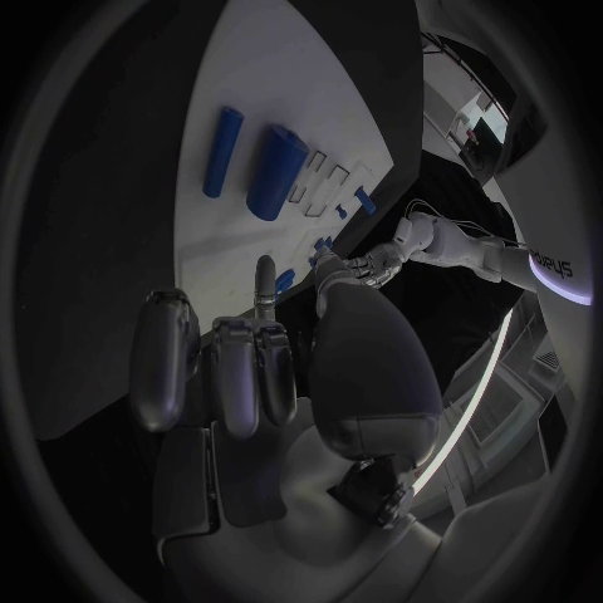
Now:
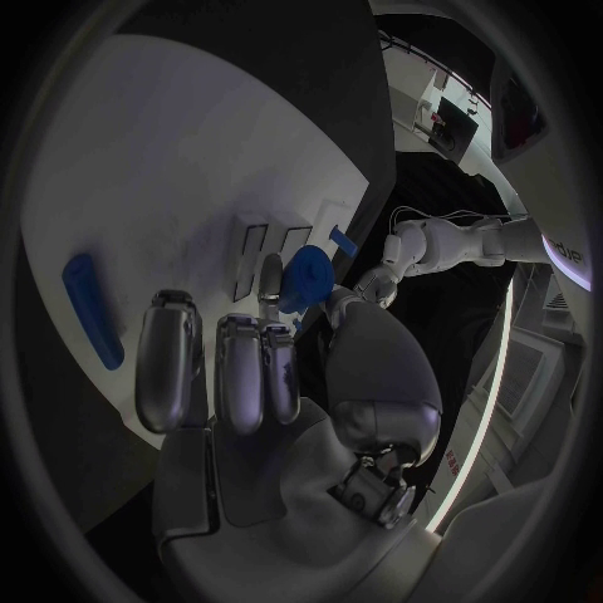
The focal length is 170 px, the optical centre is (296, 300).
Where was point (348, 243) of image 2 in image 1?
[370, 204]
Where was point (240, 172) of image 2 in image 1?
[320, 116]
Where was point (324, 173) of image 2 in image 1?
[363, 140]
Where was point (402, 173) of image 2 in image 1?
[427, 173]
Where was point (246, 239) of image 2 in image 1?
[313, 158]
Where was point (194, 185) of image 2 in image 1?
[297, 110]
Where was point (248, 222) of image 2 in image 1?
[316, 148]
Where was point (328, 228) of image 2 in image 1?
[356, 184]
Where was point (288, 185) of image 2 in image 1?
[340, 137]
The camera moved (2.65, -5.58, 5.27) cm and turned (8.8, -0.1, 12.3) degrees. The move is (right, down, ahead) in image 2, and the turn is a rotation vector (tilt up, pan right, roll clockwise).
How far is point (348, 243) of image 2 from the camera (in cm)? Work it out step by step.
In image 1: (370, 204)
Lens distortion: too large to triangulate
Estimated depth ≈ 22.9 cm
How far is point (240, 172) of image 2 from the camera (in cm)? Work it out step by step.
In image 1: (320, 116)
Lens distortion: too large to triangulate
Estimated depth ≈ 8.3 cm
